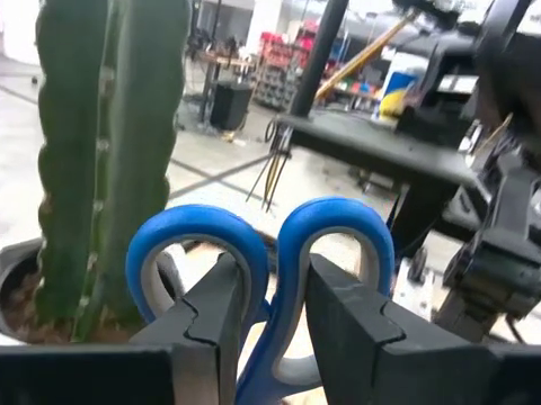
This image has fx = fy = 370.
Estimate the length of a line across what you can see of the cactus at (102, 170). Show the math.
Physical span ≈ 6.3 cm
Endpoints: (40, 170), (166, 170)
Apparent span = 166 - 40 = 126 px
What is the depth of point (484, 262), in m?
0.40
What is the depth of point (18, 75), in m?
4.25
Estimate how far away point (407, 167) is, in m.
0.81
